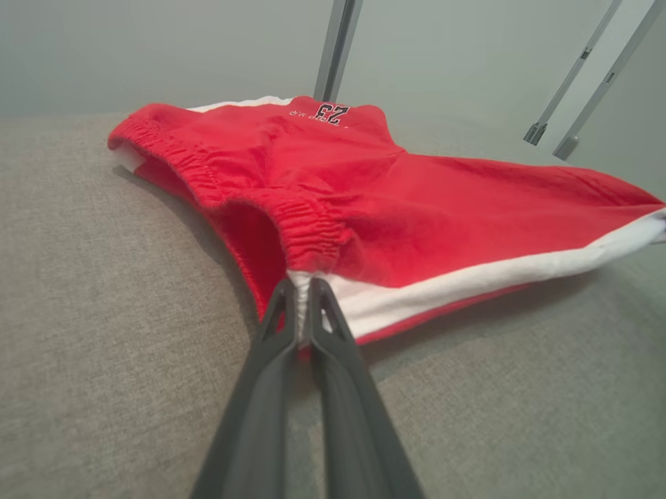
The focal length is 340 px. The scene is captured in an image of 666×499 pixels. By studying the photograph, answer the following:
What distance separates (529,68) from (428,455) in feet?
4.132

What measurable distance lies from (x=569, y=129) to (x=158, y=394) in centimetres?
141.8

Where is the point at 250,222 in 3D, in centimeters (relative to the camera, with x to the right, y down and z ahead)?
(-3.7, -1.2, 15.4)

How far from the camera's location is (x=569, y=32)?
3.448 feet

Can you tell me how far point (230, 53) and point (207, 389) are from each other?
1.990ft

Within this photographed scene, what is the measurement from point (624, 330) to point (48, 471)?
1.006ft

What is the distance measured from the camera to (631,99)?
1001mm

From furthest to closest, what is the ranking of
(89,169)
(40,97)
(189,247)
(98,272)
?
1. (40,97)
2. (89,169)
3. (189,247)
4. (98,272)

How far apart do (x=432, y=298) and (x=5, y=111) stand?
62.3 cm

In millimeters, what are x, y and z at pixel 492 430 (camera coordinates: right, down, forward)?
(68, 77, 150)

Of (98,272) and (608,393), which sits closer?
(98,272)

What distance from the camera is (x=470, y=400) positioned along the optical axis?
0.156 metres

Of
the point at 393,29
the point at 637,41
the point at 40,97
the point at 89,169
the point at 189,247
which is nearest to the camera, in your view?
the point at 189,247

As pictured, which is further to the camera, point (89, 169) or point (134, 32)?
point (134, 32)

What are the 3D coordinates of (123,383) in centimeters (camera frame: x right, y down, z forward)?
(-7.4, 4.7, 11.6)

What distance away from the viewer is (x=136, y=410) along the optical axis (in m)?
0.111

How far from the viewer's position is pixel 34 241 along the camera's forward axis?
0.148 meters

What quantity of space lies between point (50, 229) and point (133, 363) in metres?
0.090

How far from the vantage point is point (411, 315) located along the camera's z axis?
5.67 inches

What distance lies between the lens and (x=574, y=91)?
3.730ft

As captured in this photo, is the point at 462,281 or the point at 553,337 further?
the point at 553,337

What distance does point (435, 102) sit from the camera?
3.100ft

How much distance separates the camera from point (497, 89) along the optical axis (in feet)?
3.438
